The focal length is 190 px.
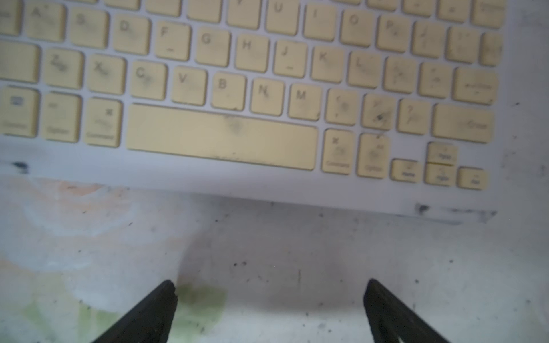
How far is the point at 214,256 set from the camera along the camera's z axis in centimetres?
10.1

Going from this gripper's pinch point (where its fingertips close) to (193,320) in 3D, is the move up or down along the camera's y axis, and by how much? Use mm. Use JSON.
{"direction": "down", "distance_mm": 18}

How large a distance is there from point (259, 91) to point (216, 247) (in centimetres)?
7.5

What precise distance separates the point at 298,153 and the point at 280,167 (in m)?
0.011

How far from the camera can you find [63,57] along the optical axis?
3.17 inches

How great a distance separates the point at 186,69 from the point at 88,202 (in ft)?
0.257

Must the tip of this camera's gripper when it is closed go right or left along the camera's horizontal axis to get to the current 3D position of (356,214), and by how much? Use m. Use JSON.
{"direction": "right", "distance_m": 0.047}

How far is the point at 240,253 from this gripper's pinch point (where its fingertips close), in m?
0.022

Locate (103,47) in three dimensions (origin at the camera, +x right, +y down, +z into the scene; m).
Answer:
(-0.070, -0.052, 0.081)

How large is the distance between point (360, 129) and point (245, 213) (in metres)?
0.069

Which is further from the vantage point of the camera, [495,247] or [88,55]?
[495,247]

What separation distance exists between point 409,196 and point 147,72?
13.2 cm

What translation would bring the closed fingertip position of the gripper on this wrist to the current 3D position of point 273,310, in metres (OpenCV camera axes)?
(0.001, 0.015, 0.008)

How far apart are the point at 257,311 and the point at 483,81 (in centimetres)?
15.7

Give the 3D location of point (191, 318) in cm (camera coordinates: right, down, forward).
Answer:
(-4.1, 6.8, 10.1)

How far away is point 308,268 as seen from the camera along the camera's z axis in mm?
104

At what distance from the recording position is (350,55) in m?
0.089

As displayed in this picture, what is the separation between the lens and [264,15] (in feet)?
0.279

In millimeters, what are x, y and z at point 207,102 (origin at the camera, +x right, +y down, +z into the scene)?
(-28, -32, 85)

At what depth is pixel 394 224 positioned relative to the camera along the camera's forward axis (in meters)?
0.107

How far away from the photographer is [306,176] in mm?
91

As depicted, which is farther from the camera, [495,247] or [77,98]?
[495,247]

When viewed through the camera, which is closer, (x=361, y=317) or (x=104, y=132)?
(x=104, y=132)

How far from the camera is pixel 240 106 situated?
86mm

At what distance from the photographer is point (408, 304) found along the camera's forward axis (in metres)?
0.109
